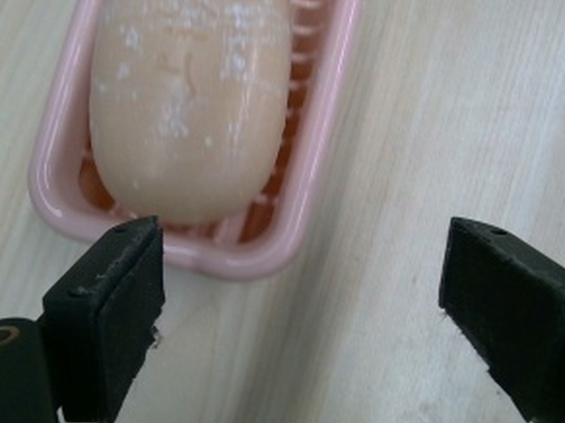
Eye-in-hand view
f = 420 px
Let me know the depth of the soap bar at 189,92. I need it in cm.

Estimated at 11.1cm.

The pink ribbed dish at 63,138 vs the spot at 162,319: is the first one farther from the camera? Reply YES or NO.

NO

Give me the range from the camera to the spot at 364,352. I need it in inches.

About 5.8in from the camera.

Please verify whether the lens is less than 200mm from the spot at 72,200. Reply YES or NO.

YES

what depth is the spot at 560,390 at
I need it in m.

About 0.071m.

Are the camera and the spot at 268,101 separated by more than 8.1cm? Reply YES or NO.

YES

